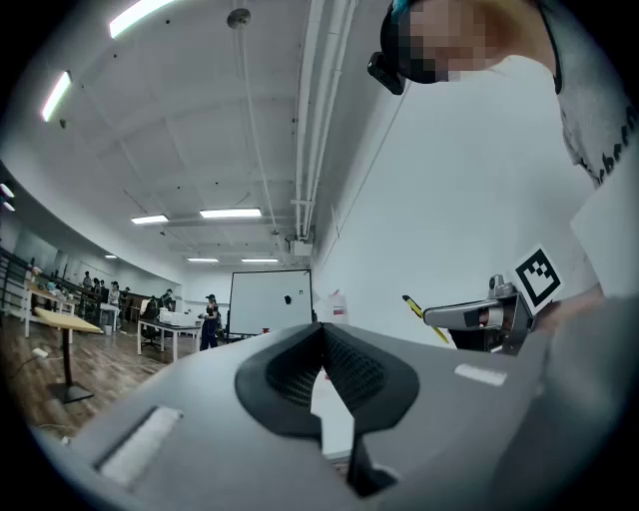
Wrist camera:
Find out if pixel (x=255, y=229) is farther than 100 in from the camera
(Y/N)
Y
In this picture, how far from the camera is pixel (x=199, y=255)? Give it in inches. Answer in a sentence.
Looking through the camera, pixel (x=199, y=255) is about 180.4 in away.
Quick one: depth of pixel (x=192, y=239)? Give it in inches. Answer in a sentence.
The distance from the camera to pixel (x=192, y=239) is 165.0 in.
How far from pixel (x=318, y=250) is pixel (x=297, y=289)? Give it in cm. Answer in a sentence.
Measured in 3D, the distance from pixel (x=297, y=289) to pixel (x=318, y=250) is 195.0 cm.
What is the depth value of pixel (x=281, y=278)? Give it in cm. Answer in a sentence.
In camera coordinates, pixel (x=281, y=278) has a depth of 205.8 cm.
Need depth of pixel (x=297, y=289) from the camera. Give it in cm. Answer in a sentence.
Relative to the camera, pixel (x=297, y=289) sits at a depth of 200.5 cm.
